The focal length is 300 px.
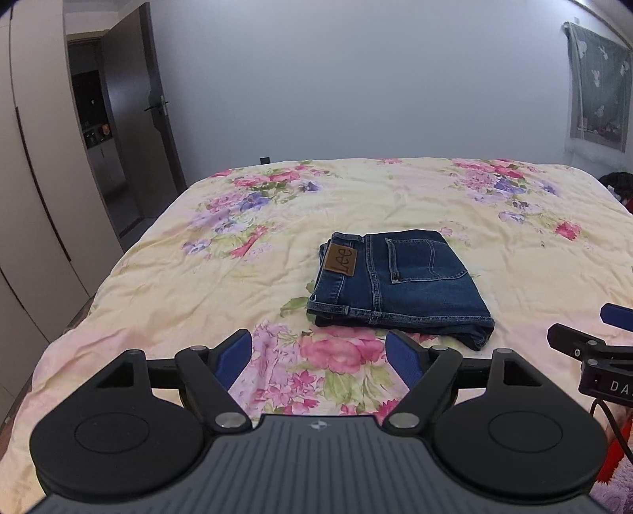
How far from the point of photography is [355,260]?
51.4 centimetres

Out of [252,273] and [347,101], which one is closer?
[252,273]

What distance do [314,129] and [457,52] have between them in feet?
3.914

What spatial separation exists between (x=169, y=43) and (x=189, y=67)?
12.30 inches

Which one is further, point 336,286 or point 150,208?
point 150,208

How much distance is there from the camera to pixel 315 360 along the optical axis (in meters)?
0.386

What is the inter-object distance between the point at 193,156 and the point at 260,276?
2.143 metres

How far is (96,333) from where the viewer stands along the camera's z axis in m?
0.415

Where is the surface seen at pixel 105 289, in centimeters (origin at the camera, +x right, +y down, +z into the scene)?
(-46.4, 5.1, 52.6)

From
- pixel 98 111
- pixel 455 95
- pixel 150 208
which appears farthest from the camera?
pixel 98 111

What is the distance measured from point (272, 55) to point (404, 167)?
1.467m

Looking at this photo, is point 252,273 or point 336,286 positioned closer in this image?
point 336,286

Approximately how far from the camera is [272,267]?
56.9 cm

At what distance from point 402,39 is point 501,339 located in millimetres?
1975

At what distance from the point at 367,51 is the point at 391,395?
2027 mm

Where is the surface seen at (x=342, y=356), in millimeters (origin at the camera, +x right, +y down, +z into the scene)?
(35, 123, 386)

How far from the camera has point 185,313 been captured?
47.4 centimetres

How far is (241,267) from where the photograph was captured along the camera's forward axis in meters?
0.576

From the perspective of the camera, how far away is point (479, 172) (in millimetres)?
845

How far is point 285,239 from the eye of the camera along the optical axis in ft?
2.098

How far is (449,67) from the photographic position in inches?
60.21

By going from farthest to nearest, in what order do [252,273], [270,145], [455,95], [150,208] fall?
[150,208]
[270,145]
[455,95]
[252,273]

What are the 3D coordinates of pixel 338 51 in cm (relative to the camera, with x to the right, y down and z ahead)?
(14.6, -143.7, 160.3)
